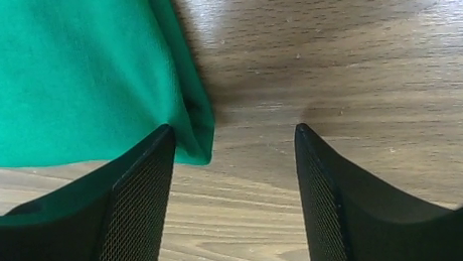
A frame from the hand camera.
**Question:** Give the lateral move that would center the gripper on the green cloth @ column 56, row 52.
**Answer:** 6.1 cm left

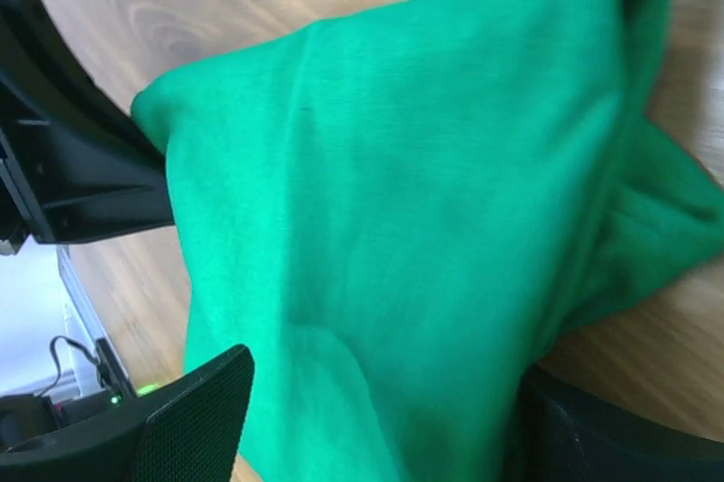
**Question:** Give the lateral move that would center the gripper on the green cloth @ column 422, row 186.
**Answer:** 1.6 cm right

